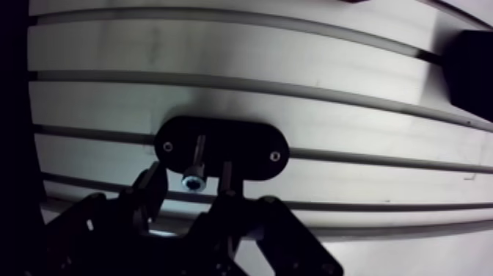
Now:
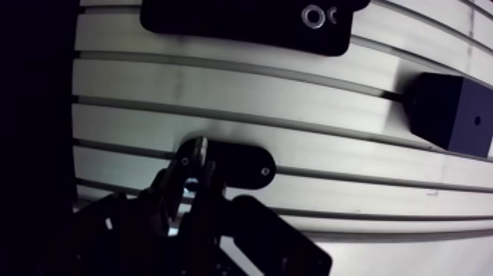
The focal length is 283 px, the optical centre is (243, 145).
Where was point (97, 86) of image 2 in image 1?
[57, 57]
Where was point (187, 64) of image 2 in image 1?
[165, 18]
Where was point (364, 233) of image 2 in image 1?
[394, 227]
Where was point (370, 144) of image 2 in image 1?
[404, 118]
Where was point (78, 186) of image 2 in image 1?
[45, 182]
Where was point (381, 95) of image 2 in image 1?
[417, 55]
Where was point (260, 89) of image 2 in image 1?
[263, 45]
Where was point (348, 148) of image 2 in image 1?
[378, 123]
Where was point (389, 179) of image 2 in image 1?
[424, 161]
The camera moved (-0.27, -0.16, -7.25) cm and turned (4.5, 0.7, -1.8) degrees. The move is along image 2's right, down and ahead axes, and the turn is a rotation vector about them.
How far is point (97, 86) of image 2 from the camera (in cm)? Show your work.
In image 1: (57, 57)
Lens distortion: too large to triangulate
Estimated depth ≈ 26.7 cm
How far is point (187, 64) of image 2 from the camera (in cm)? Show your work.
In image 1: (165, 18)
Lens distortion: too large to triangulate
Estimated depth ≈ 26.9 cm
